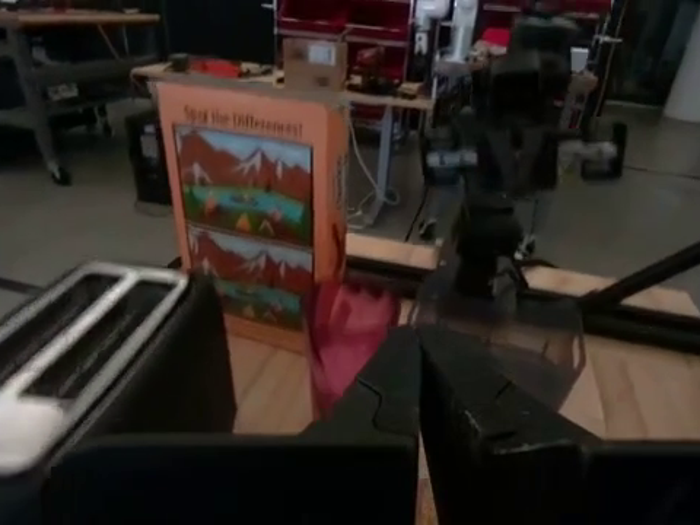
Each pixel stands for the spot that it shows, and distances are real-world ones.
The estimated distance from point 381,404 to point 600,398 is 0.581 meters.
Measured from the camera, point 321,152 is 0.464 meters away.
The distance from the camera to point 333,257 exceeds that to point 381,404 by 0.462 meters.
